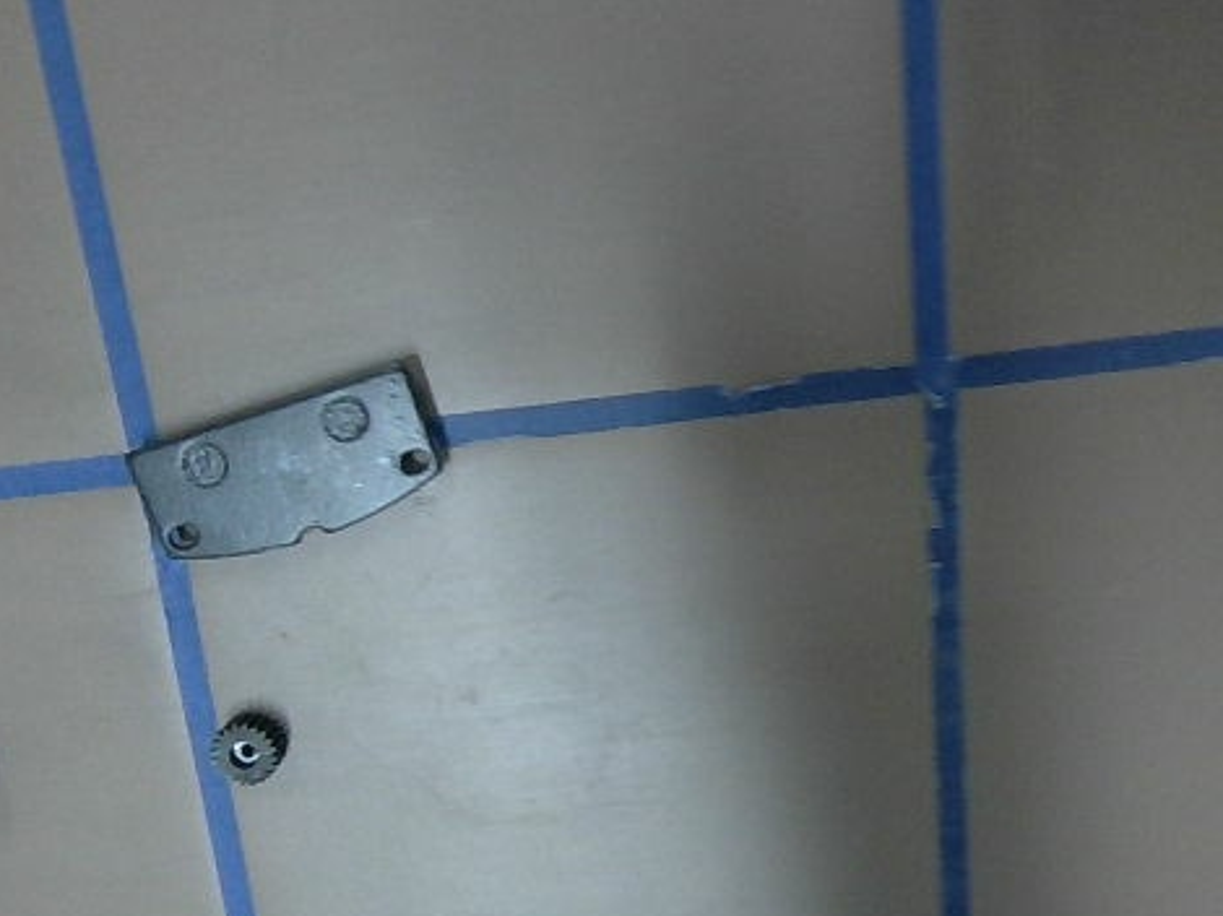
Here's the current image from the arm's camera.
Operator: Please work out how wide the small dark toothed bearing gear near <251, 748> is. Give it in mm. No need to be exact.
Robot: 23 mm, roughly.
